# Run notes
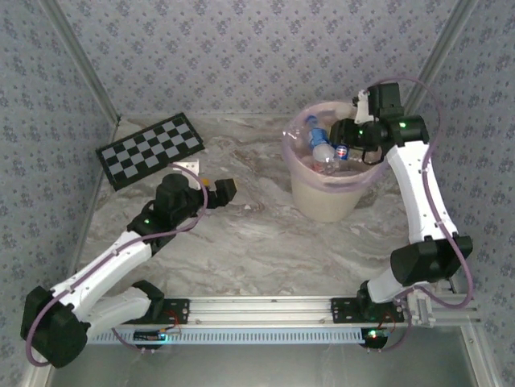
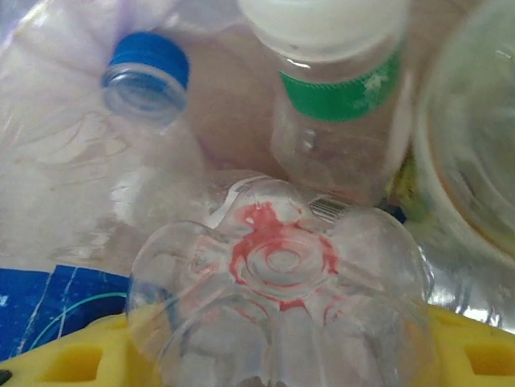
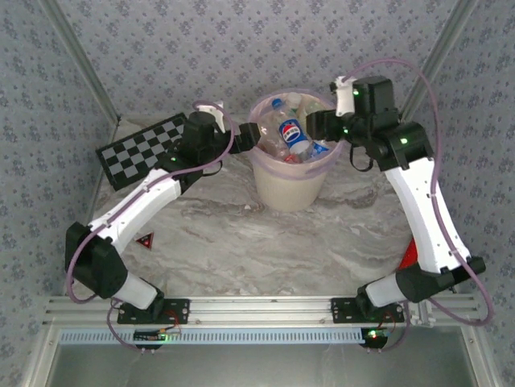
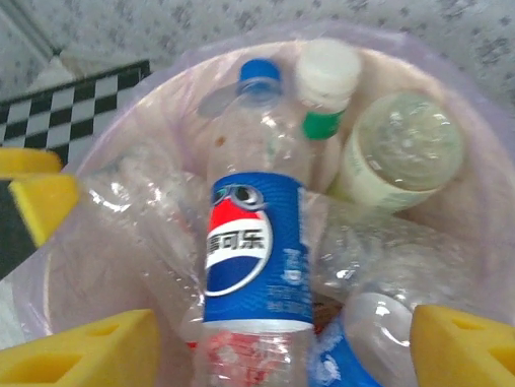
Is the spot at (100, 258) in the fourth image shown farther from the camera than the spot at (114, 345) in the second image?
yes
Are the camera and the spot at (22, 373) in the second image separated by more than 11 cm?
no
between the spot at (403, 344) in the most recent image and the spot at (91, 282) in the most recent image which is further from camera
the spot at (91, 282) in the most recent image
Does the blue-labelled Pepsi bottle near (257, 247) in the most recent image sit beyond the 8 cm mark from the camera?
yes
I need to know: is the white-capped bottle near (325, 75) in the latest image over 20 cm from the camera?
yes
